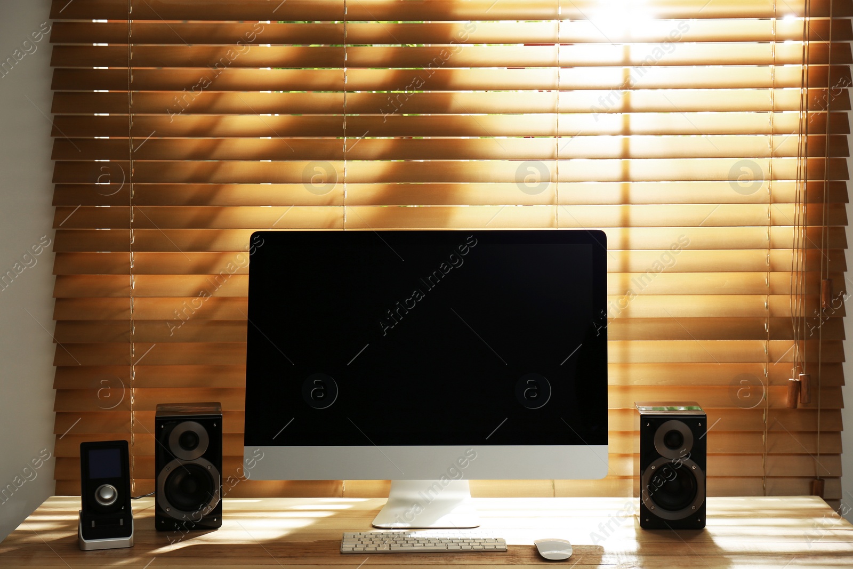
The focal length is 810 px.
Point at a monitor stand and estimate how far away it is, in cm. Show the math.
Position in the image: (428, 505)
Endpoints: (379, 510), (473, 503)
Size in pixels = sqrt((473 - 379)**2 + (510 - 503)**2) = 94 px
Actual size ~ 16.9 cm
Distance = focal length * actual size / size in pixels = 810 * 16.9 / 94 = 145.6 cm
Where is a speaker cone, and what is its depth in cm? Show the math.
Position in the image: (188, 488)
Endpoints: (158, 501), (218, 476)
Size in pixels = sqrt((218 - 158)**2 + (501 - 476)**2) = 65 px
Actual size ~ 11.6 cm
Distance = focal length * actual size / size in pixels = 810 * 11.6 / 65 = 144.6 cm
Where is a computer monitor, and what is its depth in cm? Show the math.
Position in the image: (426, 362)
Endpoints: (247, 362), (605, 360)
Size in pixels = sqrt((605 - 247)**2 + (362 - 360)**2) = 358 px
Actual size ~ 64.2 cm
Distance = focal length * actual size / size in pixels = 810 * 64.2 / 358 = 145.3 cm
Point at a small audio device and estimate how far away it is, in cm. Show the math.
Position in the image: (188, 466)
Endpoints: (187, 529), (188, 405)
Size in pixels = sqrt((188 - 187)**2 + (529 - 405)**2) = 124 px
Actual size ~ 22.1 cm
Distance = focal length * actual size / size in pixels = 810 * 22.1 / 124 = 144.4 cm
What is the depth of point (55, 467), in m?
1.653
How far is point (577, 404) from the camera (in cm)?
144.7
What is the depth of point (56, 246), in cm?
163.5
